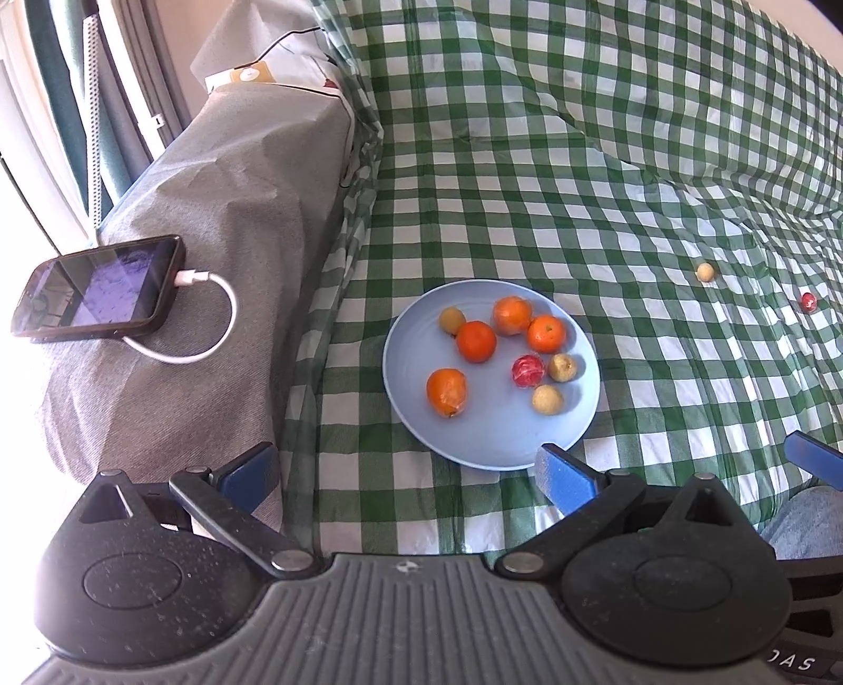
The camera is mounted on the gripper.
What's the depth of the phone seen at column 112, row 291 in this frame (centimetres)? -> 19.5
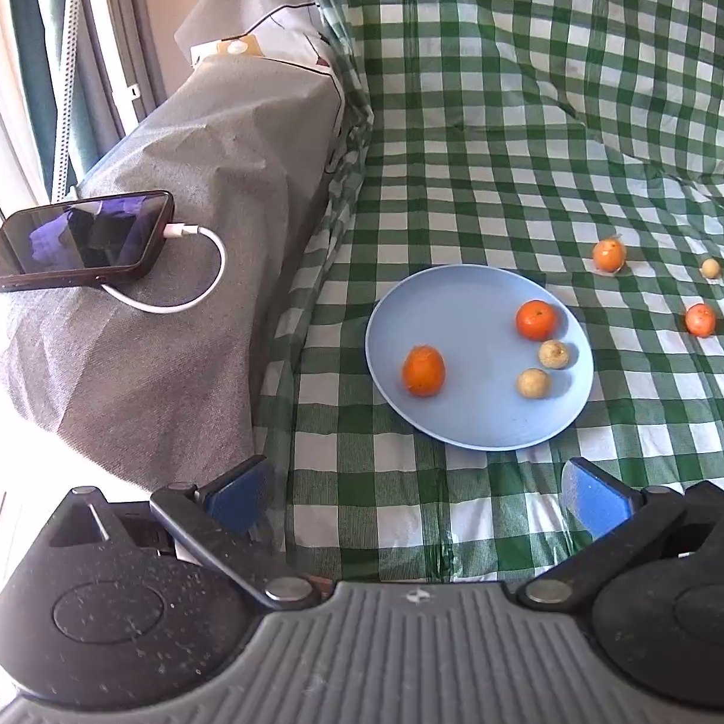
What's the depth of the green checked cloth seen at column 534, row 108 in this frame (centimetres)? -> 56.0
